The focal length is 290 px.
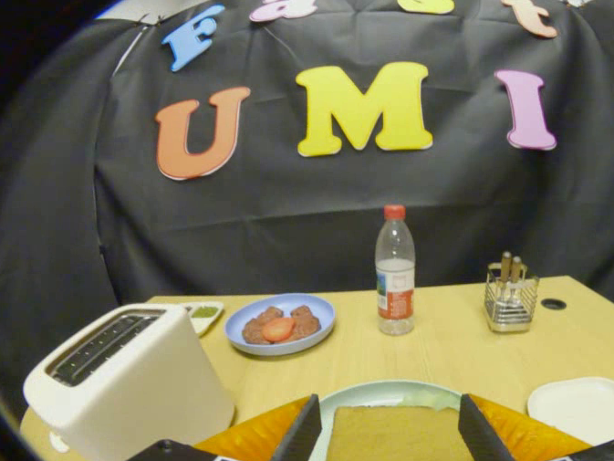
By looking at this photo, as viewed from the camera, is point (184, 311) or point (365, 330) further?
point (365, 330)

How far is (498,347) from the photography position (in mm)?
338

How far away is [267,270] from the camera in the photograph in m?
0.816

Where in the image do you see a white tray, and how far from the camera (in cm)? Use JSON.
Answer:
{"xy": [589, 408], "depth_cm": 13.9}

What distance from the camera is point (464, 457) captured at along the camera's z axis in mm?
121

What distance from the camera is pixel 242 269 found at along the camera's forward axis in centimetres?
82.6

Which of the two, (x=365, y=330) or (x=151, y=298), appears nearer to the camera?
(x=365, y=330)

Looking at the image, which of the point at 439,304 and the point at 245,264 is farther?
the point at 245,264

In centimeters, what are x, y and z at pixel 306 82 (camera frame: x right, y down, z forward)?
(-4.2, -48.6, 74.6)

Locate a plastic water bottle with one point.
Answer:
(395, 271)

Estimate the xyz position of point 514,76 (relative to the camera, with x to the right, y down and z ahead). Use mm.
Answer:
(540, -576, 597)

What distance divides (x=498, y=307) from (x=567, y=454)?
416 mm

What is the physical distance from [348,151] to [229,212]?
0.370 metres

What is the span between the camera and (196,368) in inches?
9.71

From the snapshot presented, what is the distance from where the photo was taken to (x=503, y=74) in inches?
23.94

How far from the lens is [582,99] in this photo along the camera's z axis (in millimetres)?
529

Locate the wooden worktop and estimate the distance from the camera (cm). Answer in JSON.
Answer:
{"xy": [447, 353], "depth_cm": 35.5}

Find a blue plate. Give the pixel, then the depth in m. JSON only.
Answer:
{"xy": [324, 310], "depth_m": 0.534}

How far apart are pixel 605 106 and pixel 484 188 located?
611 millimetres

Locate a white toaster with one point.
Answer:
[131, 381]

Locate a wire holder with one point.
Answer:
[511, 301]

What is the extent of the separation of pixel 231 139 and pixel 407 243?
24.74 inches

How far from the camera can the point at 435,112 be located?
690mm
